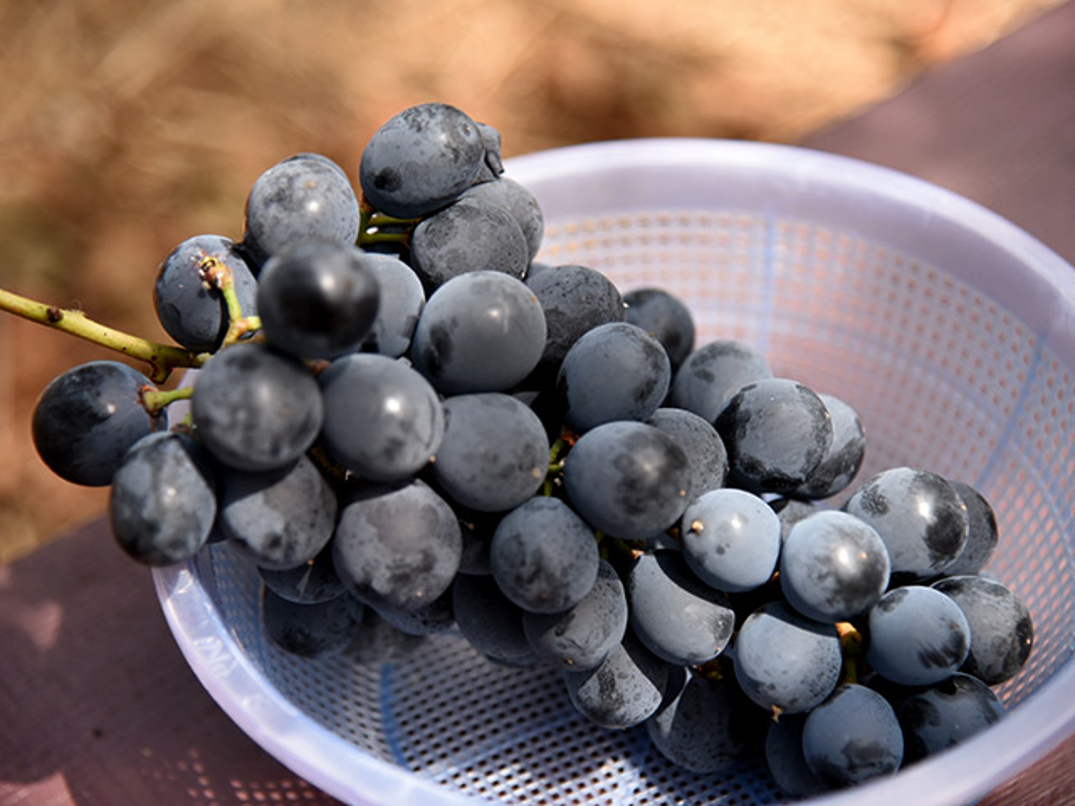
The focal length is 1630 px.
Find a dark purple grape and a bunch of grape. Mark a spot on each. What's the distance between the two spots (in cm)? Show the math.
Dark purple grape: pixel (163, 499), depth ~ 24.3 cm
Bunch of grape: pixel (538, 474), depth ~ 25.4 cm
Offset in the image plane ~ 5.6 cm
Depth offset = 25.4 - 24.3 = 1.1 cm
Straight-line distance = sqrt(offset in the image plane**2 + depth offset**2) = sqrt(5.6**2 + 1.1**2) = 5.7 cm
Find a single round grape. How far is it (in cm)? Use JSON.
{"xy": [479, 334], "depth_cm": 25.5}
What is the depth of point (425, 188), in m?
0.28
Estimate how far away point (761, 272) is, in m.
0.37
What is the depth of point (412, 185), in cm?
27.5
